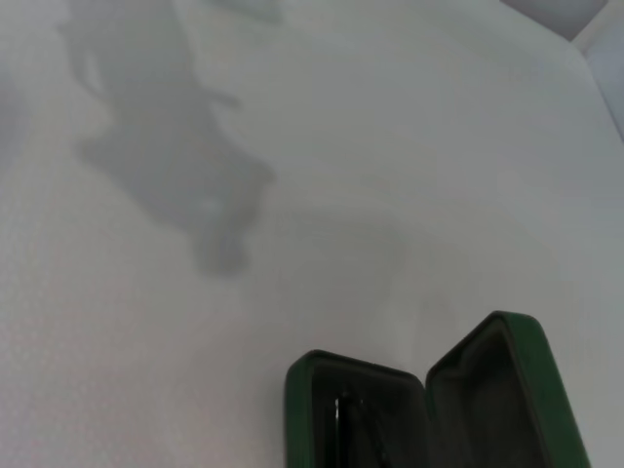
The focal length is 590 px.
<question>What distance separates the spot at 162,321 from the spot at 78,28 in inches? Return JSON.</question>
<answer>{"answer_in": 6.8}</answer>
<question>Is the spot at 380,357 nearer than 20 in to the camera or not? Return JSON.</question>
<answer>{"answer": true}</answer>
<question>Tell me the distance from the viewpoint to the spot at 162,321. Answer in inches. Return JSON.</question>
<answer>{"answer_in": 9.8}</answer>
<question>What is the range offset of the spot at 141,88 behind the spot at 104,238 in inches? Return JSON.</question>
<answer>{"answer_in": 2.3}</answer>
<question>The spot at 377,291 — depth in inches? Return JSON.</question>
<answer>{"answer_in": 12.5}</answer>
<question>Say the depth of the spot at 78,28. Answer in inches. Return JSON.</question>
<answer>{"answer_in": 12.4}</answer>
